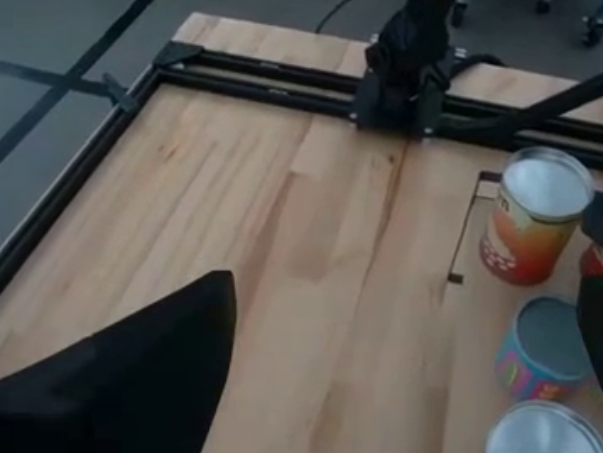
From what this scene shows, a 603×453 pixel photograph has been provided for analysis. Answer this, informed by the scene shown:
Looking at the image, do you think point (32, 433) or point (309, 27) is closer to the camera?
point (32, 433)

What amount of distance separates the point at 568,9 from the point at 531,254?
98.18 inches

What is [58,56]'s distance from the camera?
2381 mm

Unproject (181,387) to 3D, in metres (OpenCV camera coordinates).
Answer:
(-0.017, 0.024, 0.084)

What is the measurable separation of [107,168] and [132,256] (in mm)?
157

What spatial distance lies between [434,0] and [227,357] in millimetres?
563

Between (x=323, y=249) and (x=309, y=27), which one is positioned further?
(x=309, y=27)

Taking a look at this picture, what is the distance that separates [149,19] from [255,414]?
7.744ft

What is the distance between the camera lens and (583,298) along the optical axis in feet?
0.335

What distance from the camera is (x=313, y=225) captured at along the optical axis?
0.698 metres

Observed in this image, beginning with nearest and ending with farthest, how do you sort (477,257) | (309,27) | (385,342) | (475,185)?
1. (477,257)
2. (385,342)
3. (475,185)
4. (309,27)

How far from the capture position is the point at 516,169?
40.3 centimetres

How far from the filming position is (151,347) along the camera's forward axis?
0.075 meters

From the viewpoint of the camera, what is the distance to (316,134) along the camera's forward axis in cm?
79.7

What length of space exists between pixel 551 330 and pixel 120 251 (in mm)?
504

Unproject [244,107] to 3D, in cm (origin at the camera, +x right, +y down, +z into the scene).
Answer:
(-8.4, -18.0, 83.9)

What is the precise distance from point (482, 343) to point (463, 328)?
0.062 feet

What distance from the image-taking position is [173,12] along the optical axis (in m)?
2.559

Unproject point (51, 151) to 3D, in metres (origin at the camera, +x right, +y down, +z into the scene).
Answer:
(-0.876, -0.268, 2.042)

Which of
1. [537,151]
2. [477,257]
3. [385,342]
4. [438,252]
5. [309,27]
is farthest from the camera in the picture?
[309,27]

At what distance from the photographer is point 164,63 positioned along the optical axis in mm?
879

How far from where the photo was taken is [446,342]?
0.593m

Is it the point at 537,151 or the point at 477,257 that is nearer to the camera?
the point at 537,151
